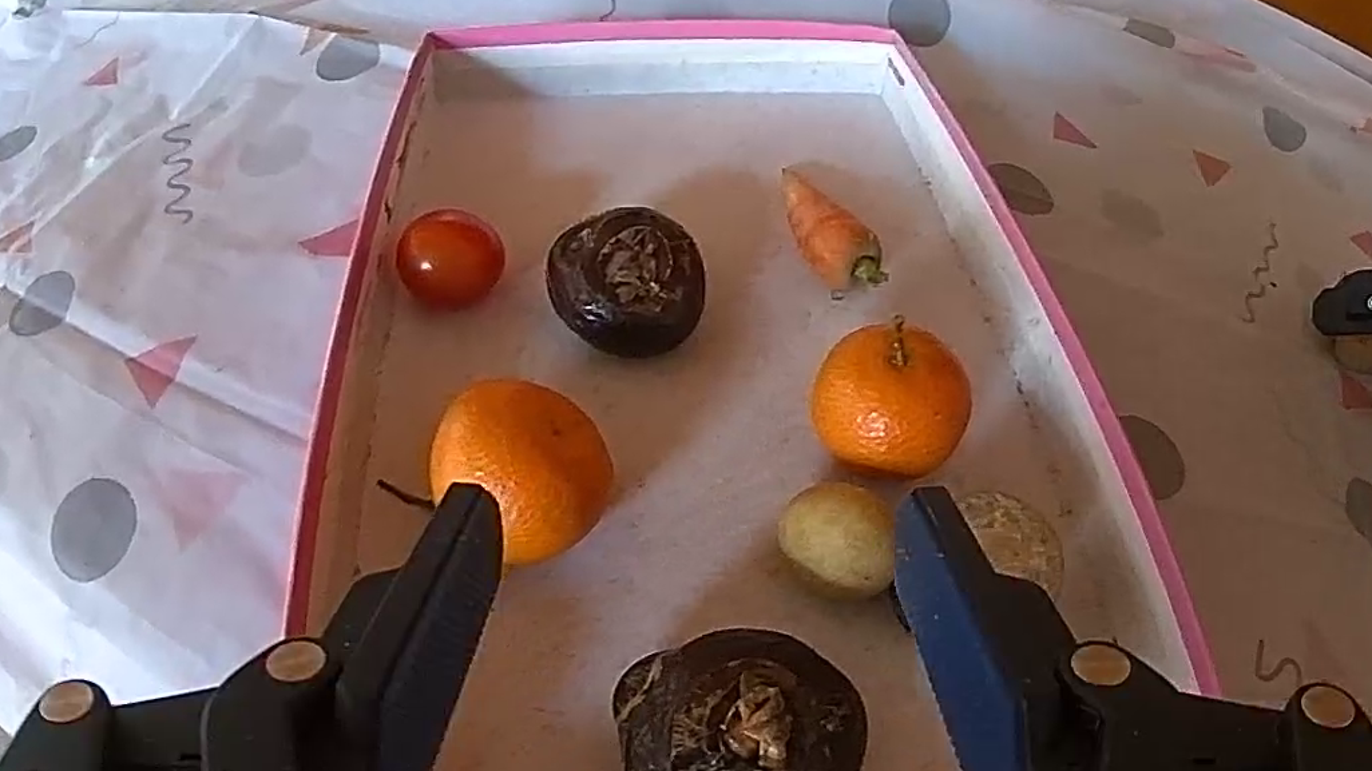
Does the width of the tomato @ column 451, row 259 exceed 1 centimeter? Yes
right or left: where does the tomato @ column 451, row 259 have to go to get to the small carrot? Right
